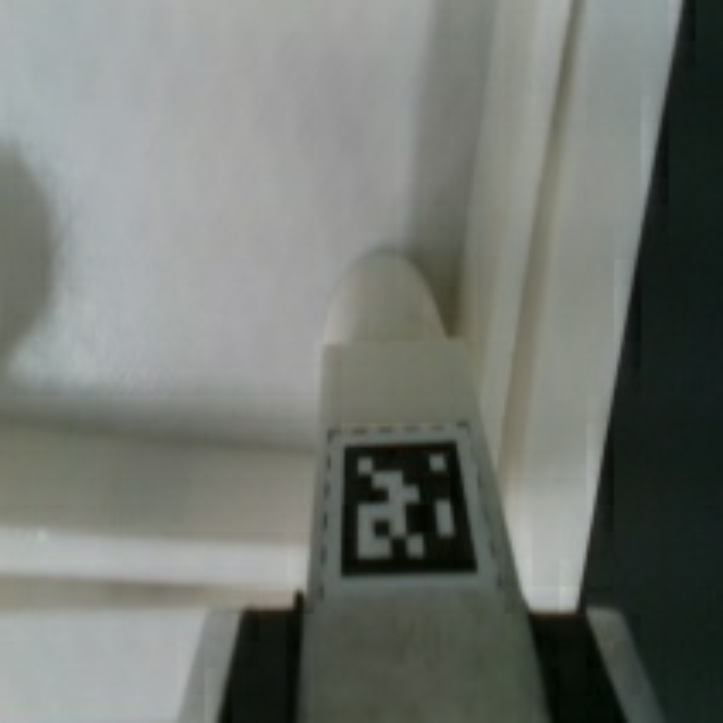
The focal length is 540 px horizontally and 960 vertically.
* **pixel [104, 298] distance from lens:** 13.8 centimetres
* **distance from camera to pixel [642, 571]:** 17.8 centimetres
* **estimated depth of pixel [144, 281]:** 13.8 centimetres
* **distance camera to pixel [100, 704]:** 13.4 centimetres
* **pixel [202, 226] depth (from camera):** 13.6 centimetres
